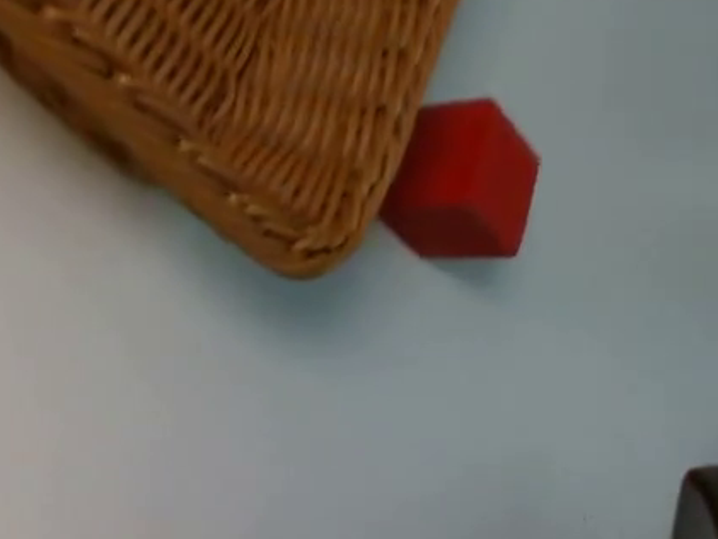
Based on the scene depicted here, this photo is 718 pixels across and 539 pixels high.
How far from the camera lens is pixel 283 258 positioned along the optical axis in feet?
1.033

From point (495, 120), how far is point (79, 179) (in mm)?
178

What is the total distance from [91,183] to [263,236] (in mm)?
59

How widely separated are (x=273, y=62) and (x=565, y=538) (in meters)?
0.313

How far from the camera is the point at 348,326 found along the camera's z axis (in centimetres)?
42.1

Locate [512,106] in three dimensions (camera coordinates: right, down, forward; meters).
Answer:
(0.080, -0.085, 0.541)

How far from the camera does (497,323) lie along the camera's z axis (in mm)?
512

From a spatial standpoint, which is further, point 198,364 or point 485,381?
point 485,381

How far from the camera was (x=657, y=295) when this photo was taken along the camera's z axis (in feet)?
2.198

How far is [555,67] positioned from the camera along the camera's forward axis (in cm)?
58.1

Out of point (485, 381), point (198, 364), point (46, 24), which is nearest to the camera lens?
point (46, 24)

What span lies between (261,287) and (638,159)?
35.9cm

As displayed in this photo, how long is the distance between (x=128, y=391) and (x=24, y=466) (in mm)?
41

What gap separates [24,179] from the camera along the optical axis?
0.303m

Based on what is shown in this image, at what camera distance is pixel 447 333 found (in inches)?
18.80

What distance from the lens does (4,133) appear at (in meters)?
0.298

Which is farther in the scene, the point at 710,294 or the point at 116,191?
the point at 710,294

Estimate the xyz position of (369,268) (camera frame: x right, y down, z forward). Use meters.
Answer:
(0.004, 0.000, 0.434)

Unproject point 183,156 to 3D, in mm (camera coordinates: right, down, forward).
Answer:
(-48, -31, 288)

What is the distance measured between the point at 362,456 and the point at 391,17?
0.173 m

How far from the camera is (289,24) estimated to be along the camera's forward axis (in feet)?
1.245

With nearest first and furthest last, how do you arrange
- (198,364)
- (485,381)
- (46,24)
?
1. (46,24)
2. (198,364)
3. (485,381)
